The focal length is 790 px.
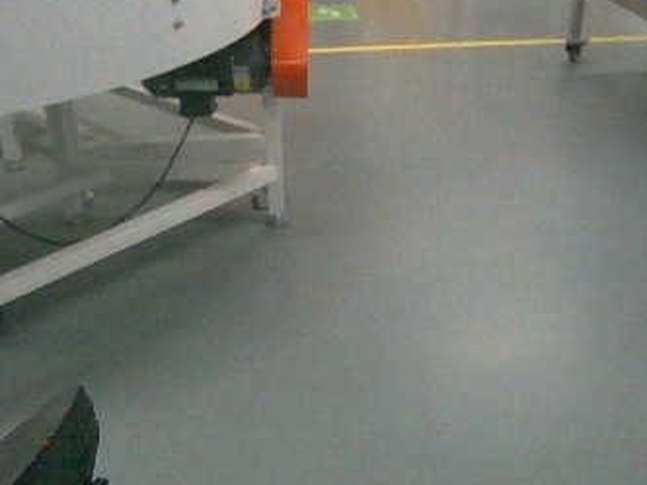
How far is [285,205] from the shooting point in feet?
7.463

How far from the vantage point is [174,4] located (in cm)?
142.7

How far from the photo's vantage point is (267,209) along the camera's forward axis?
225.4 centimetres

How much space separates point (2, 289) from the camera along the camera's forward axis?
1.620 m

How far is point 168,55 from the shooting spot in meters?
1.449

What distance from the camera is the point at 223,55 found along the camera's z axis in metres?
1.781
